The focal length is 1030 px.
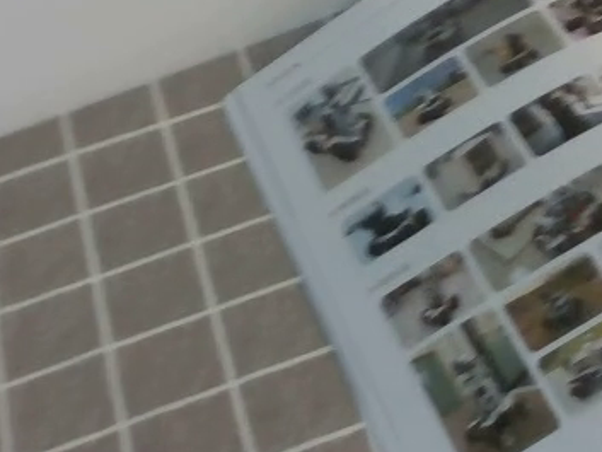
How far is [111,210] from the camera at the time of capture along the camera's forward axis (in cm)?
52.1

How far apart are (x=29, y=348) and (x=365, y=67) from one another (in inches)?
8.22

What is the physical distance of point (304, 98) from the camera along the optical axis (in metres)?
0.523

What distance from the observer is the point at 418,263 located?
0.445m

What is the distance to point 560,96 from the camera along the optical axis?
46.0 centimetres

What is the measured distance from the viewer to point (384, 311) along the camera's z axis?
441 mm

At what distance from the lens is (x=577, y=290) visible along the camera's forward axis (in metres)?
0.407

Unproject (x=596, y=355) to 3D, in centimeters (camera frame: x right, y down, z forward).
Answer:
(11.4, 5.0, 39.0)

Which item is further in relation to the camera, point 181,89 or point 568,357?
point 181,89

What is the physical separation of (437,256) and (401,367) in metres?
0.052

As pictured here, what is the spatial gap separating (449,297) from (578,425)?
0.079 metres

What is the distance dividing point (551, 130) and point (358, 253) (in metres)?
0.101

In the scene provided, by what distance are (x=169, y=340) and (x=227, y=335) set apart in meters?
0.027

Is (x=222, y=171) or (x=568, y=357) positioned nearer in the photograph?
(x=568, y=357)

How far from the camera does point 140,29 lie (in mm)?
539

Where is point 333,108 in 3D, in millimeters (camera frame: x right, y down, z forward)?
(16, -58, 510)

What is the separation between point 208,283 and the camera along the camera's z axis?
1.581 ft

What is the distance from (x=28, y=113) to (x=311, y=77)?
6.01 inches

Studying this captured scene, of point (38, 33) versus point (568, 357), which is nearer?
point (568, 357)

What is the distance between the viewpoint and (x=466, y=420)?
402mm

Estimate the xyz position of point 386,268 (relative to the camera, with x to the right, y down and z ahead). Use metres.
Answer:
(0.037, 0.019, 0.451)
